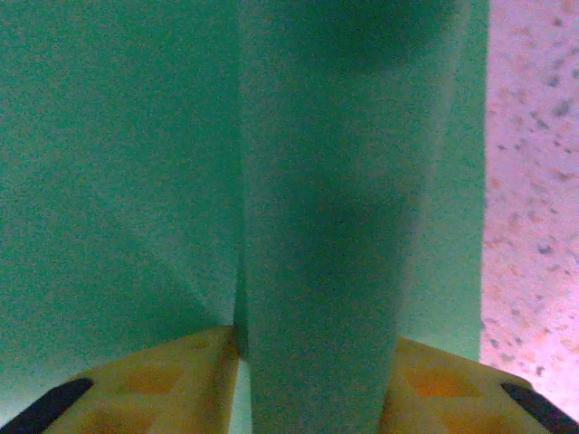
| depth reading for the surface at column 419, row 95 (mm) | 77 |
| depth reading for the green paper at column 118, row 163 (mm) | 78 |
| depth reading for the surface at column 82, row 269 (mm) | 86 |
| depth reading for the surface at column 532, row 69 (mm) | 75 |
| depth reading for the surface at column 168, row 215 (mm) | 83 |
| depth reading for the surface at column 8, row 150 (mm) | 75 |
